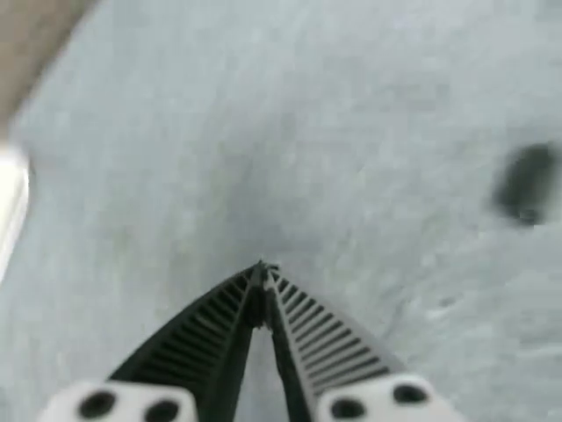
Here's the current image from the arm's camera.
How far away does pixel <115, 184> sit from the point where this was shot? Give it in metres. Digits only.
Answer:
0.30
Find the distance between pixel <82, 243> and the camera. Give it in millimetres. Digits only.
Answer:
288
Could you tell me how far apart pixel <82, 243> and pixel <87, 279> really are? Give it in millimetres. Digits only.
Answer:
30
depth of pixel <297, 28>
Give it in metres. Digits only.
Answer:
0.29
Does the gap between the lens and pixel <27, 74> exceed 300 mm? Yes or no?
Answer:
Yes.
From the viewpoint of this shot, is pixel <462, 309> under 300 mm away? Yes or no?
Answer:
Yes.
